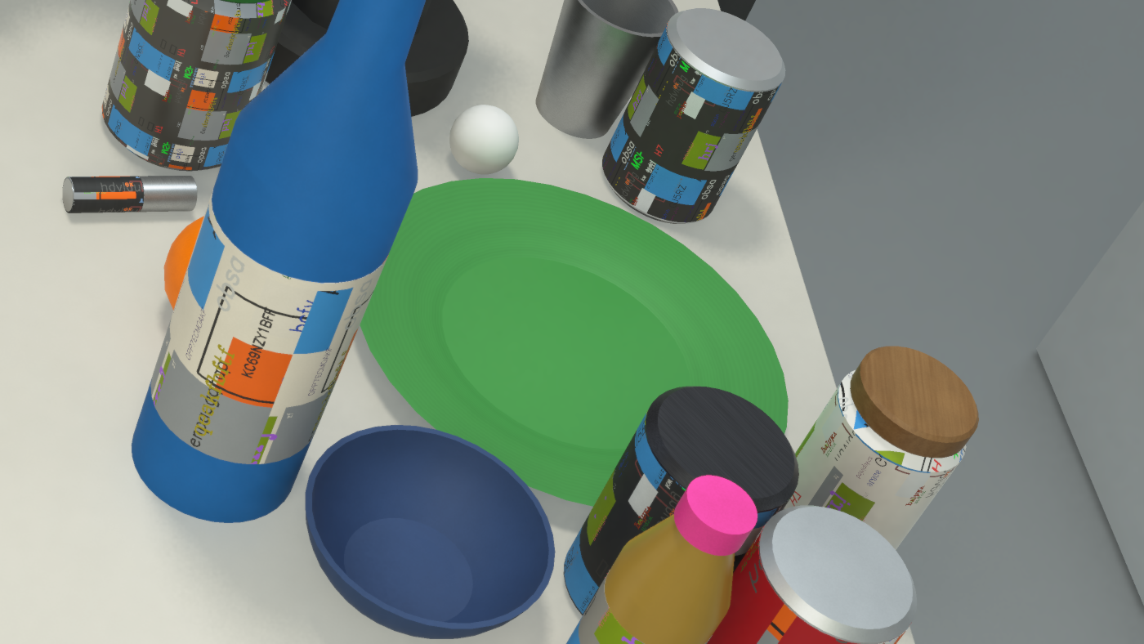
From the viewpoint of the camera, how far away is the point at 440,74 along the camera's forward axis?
1123 millimetres

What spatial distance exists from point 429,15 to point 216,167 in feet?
0.613

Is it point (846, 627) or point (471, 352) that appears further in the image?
point (471, 352)

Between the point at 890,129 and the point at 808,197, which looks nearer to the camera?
the point at 808,197

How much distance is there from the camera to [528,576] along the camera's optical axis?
87.3cm

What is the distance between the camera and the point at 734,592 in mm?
835

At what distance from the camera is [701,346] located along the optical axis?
1.069 metres

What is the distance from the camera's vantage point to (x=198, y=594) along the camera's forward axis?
32.71 inches

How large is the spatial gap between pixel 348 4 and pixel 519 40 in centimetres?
52.7

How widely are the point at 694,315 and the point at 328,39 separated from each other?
15.68 inches

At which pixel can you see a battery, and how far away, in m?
(129, 194), 0.975 m

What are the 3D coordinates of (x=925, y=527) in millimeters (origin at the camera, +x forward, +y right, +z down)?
(2403, 438, 254)

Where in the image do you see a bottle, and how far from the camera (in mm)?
(673,572), 761 mm

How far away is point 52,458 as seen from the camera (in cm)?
85.5

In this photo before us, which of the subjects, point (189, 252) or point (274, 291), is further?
point (189, 252)

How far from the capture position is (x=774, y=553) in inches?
32.12

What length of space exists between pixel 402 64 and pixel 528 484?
10.33 inches

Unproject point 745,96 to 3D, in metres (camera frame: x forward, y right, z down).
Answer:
(1.092, 0.098, -0.127)

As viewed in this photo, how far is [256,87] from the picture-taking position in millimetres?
1008
